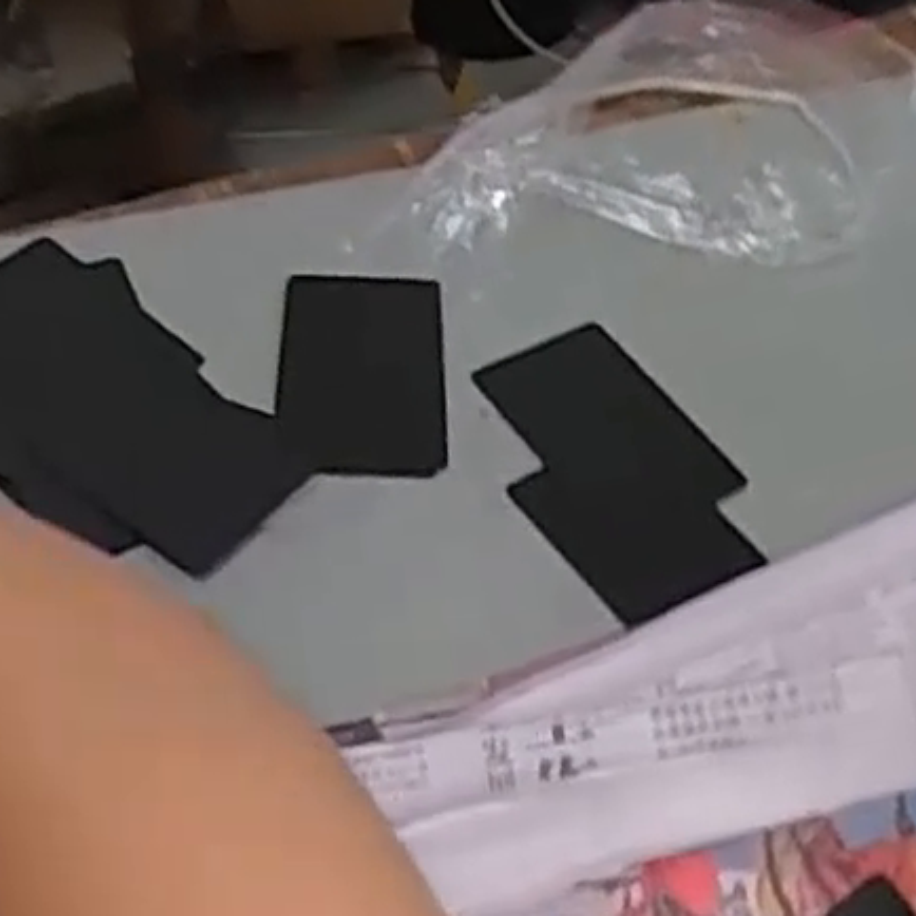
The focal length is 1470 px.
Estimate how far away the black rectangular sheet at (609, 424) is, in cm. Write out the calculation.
Edge pixels: (552, 337), (713, 504)
Actual span ≈ 7.6 cm
Span in the image = √((713 - 552)² + (504 - 337)²) = 232 px
Depth = focal length × actual span / span in the image = 1470 × 7.6 / 232 = 48.2 cm
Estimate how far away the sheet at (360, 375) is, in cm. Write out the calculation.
Edge pixels: (360, 276), (360, 474)
Actual span ≈ 6.6 cm
Span in the image = 474 - 276 = 198 px
Depth = focal length × actual span / span in the image = 1470 × 6.6 / 198 = 49.0 cm
